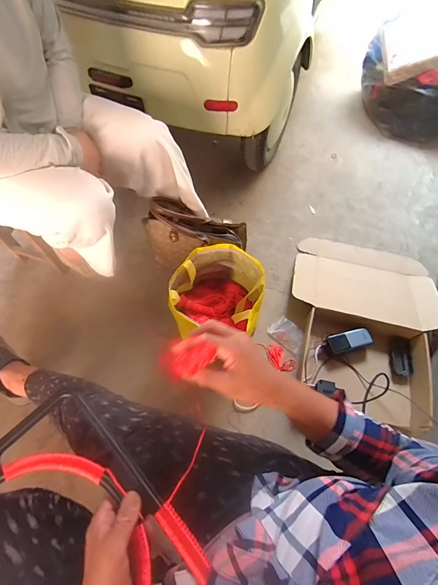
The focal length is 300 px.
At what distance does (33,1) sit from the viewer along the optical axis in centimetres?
56.7

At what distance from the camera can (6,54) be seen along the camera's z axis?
20.71 inches

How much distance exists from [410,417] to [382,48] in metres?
1.443

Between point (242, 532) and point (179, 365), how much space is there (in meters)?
0.194

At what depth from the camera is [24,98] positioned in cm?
60.0

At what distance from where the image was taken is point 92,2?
790 millimetres

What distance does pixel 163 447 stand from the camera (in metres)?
0.469

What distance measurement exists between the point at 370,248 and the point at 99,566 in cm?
109.9

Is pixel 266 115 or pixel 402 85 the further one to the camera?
pixel 402 85

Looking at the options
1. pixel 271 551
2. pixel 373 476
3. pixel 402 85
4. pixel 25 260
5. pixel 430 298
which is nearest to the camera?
pixel 271 551

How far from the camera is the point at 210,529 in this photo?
0.397 metres

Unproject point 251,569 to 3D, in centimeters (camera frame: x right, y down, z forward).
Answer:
(3.1, 26.2, 28.3)

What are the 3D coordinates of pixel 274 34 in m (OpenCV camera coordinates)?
(0.155, -0.720, 0.833)

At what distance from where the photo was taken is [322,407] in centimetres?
39.7

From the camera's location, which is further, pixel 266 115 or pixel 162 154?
pixel 266 115

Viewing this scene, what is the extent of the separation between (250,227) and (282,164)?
0.364 m

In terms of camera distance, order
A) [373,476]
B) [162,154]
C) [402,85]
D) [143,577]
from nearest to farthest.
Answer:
[143,577] → [373,476] → [162,154] → [402,85]

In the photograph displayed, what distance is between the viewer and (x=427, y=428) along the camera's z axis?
0.729 metres

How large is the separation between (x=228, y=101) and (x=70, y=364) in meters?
0.915

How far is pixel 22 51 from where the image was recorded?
558mm

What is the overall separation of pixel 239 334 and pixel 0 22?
671 millimetres

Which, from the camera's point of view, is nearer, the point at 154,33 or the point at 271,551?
the point at 271,551

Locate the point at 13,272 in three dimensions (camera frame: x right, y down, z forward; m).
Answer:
(-0.691, -0.067, 1.003)
